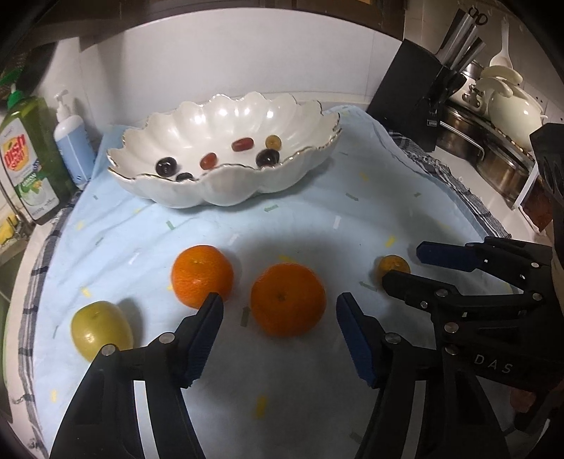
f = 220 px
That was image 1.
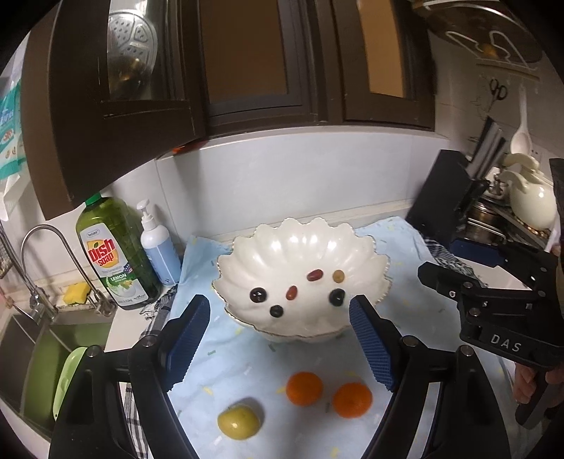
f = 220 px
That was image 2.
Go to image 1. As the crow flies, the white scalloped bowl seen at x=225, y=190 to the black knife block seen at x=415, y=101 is 39 cm.
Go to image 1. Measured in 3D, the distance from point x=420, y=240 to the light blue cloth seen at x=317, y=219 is 11 cm.
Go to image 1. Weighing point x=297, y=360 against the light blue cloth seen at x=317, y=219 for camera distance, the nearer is point x=297, y=360.
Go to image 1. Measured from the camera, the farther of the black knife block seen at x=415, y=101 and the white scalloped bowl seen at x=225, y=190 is the black knife block.
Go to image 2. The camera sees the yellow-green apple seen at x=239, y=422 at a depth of 17 cm.
